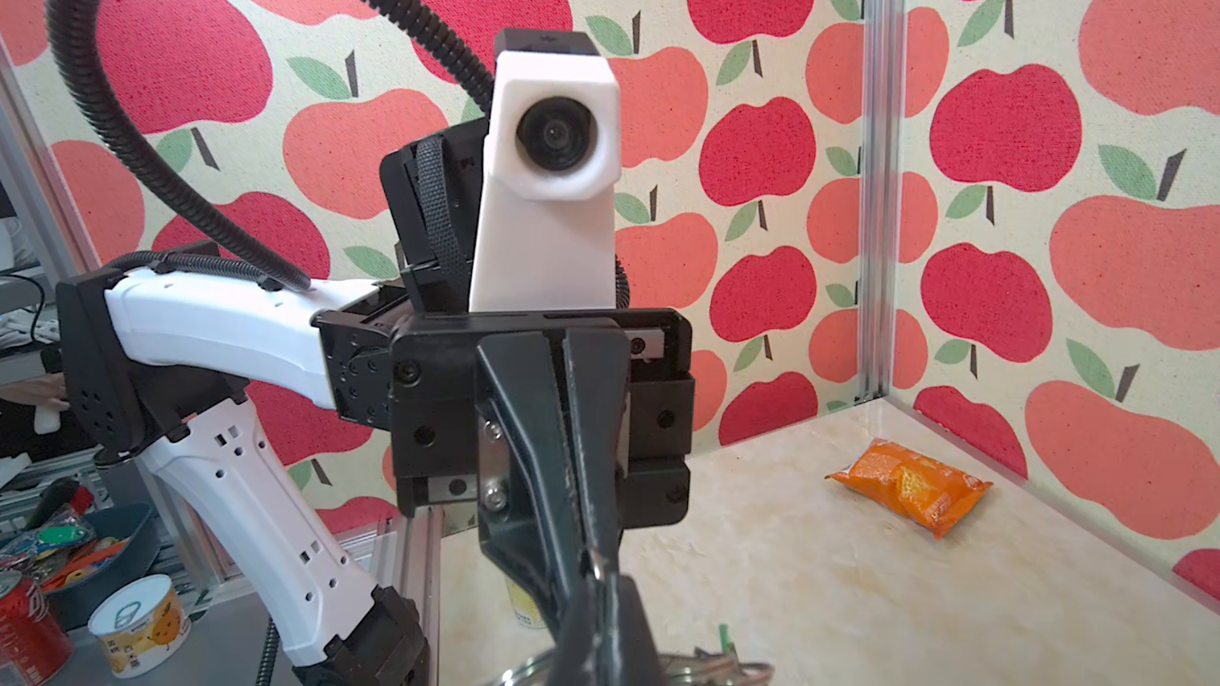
the orange foil packet width (millimeters) = 78
viewer distance to the orange foil packet (millimeters) = 620
